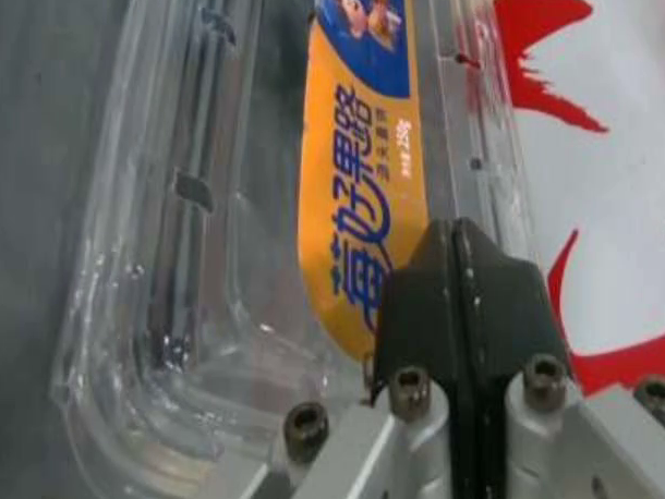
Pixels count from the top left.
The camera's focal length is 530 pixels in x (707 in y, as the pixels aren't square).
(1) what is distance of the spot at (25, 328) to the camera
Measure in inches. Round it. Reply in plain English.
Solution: It's roughly 4 in from the lens.
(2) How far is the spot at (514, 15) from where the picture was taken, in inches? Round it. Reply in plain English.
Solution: Close to 14 in.
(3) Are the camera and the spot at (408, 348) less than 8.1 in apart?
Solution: yes
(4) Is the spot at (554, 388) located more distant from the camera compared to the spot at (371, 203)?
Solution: no
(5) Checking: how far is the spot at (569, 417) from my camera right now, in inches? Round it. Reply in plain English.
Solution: Depth: 3 in.
